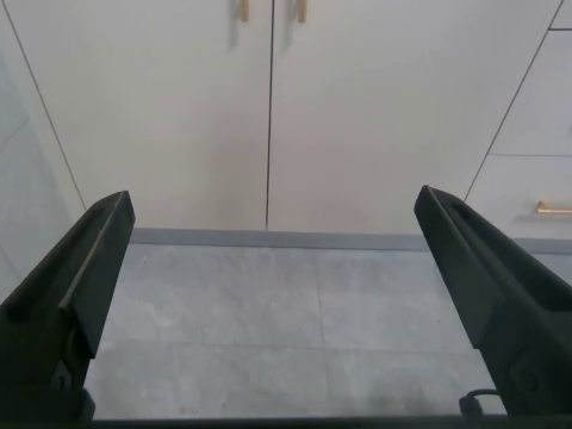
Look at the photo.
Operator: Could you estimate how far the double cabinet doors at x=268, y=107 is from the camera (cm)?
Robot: 69.9cm.
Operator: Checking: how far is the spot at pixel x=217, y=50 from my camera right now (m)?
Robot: 0.623m.
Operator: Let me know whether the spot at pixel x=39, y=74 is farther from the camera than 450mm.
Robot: Yep.
